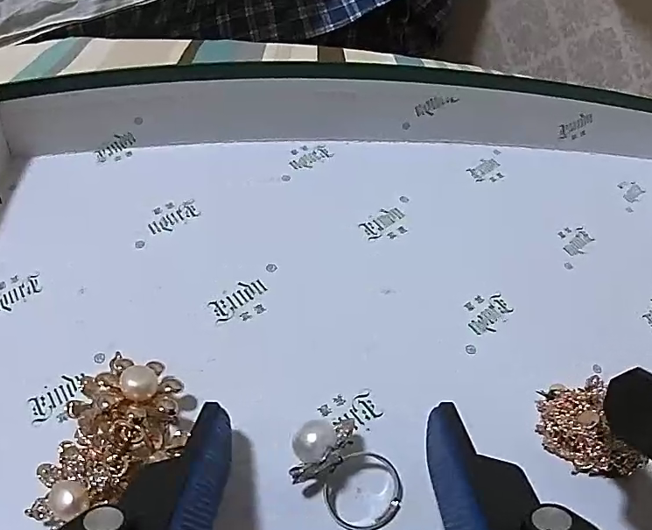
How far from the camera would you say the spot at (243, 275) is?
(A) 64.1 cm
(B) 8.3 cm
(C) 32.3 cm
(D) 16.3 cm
D
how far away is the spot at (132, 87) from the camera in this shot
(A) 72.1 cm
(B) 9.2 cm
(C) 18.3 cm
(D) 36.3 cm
C
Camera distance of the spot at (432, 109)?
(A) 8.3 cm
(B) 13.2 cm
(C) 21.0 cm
C
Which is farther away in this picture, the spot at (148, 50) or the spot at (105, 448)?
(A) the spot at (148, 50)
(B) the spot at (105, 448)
A
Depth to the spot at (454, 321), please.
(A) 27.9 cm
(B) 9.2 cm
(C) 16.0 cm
C
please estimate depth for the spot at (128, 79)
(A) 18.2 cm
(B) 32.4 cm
A
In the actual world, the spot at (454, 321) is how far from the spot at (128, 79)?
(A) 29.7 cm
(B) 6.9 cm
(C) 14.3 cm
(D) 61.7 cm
C
